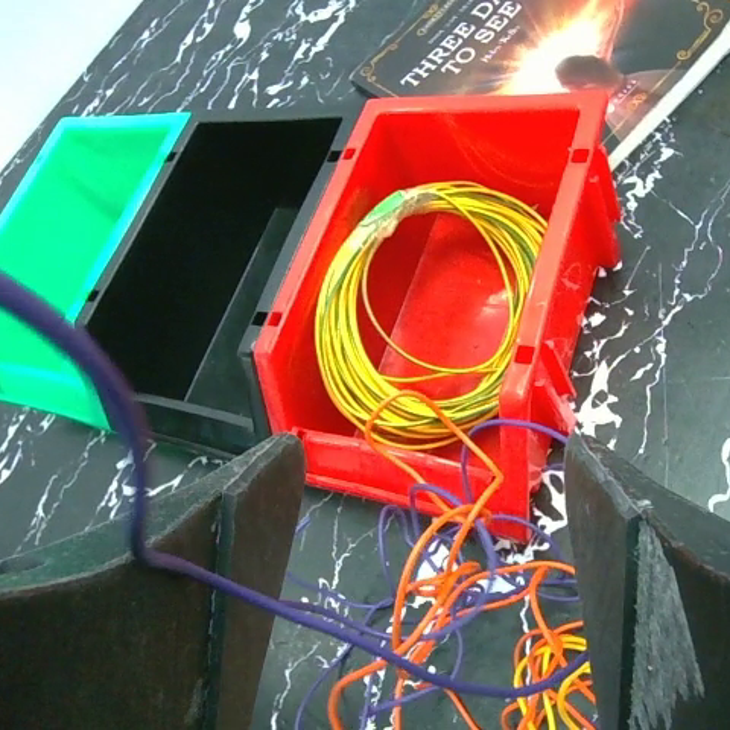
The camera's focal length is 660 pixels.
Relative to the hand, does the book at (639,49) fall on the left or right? Right!
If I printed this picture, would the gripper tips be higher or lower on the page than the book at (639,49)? Lower
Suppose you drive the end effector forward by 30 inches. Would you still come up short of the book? no
